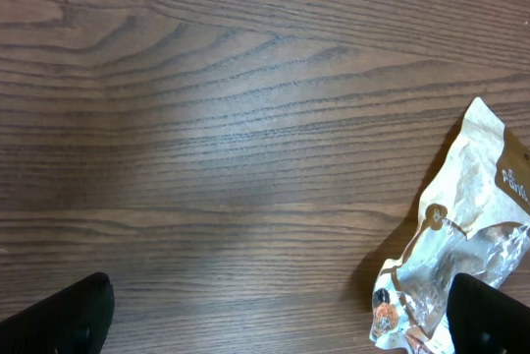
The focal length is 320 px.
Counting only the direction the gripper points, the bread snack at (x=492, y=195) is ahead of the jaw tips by 160 mm.
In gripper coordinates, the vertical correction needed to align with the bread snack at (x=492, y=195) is 57 mm down.
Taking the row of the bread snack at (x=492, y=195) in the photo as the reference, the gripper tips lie below it.
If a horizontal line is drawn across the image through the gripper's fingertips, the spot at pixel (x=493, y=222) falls above it.
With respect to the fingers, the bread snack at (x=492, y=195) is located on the right.
